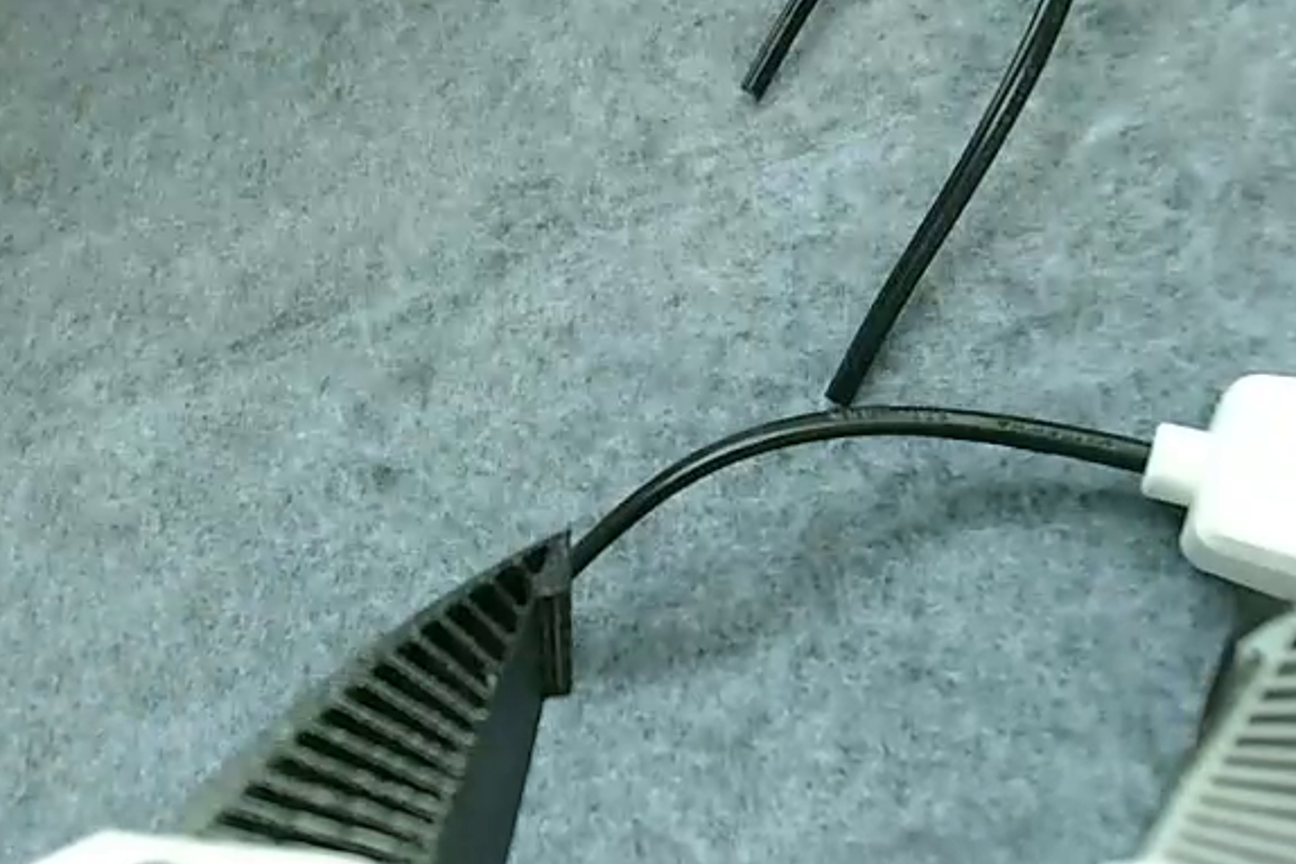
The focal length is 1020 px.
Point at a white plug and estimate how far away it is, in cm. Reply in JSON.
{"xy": [1258, 479], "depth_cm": 14.1}
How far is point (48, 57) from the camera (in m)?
0.289
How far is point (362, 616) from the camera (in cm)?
20.2
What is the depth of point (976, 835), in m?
0.158
